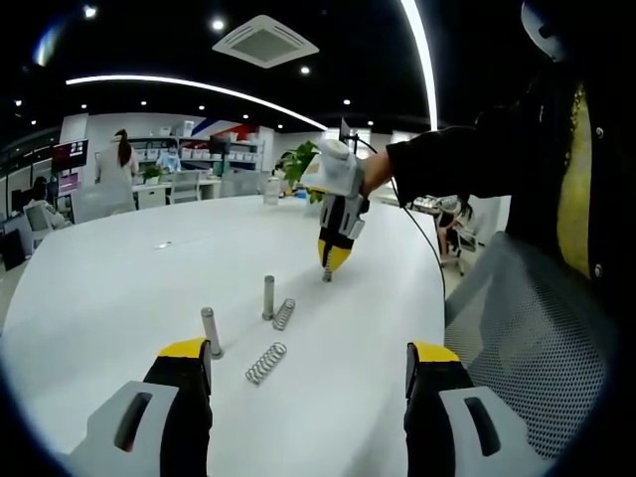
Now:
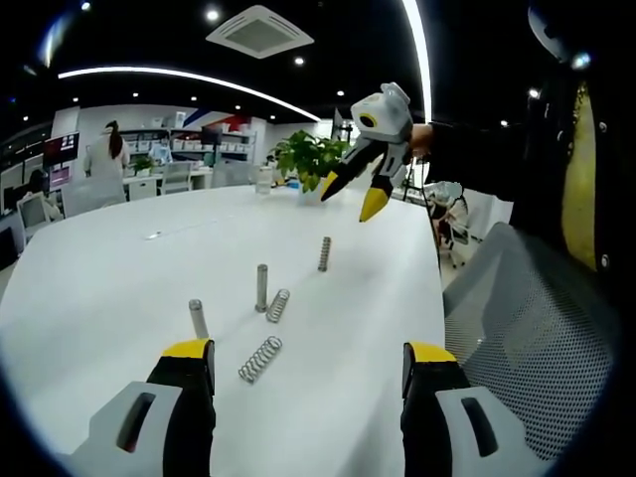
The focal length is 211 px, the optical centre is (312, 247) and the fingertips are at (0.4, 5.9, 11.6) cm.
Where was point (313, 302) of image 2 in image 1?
[318, 311]
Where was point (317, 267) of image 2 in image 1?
[322, 278]
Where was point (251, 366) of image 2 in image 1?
[258, 369]
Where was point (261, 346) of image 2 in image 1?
[267, 351]
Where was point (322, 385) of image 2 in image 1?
[324, 388]
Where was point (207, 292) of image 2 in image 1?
[215, 299]
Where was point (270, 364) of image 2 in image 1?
[275, 368]
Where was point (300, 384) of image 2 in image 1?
[303, 387]
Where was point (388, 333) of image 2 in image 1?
[391, 342]
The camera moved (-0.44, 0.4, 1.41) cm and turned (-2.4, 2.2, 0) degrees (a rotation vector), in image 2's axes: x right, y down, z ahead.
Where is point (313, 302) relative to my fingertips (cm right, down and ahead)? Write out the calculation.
Same point in image 1: (318, 311)
Lens distortion: small
Corrected for the turn = (318, 311) rotated by (2.4, -2.2, 0) degrees = (310, 301)
Parallax in x = 310 - 313 = -3 px, too small to triangulate
Estimated depth ~ 26.9 cm
Right of the camera ~ 0.2 cm
Down from the camera ~ 7.3 cm
Offset = (right, down, depth) - fingertips = (0.2, 7.3, 26.9) - (0.4, 5.9, 11.6) = (-0.2, 1.4, 15.3) cm
Is that point where the fingertips would close? no
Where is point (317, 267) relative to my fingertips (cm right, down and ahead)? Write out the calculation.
Same point in image 1: (322, 278)
Lens distortion: small
Corrected for the turn = (322, 278) rotated by (2.4, -2.2, 0) degrees = (314, 269)
Parallax in x = 314 - 317 = -3 px, too small to triangulate
Estimated depth ~ 36.3 cm
Right of the camera ~ 0.9 cm
Down from the camera ~ 3.6 cm
Offset = (right, down, depth) - fingertips = (0.9, 3.6, 36.3) - (0.4, 5.9, 11.6) = (0.5, -2.3, 24.7) cm
Is that point where the fingertips would close? no
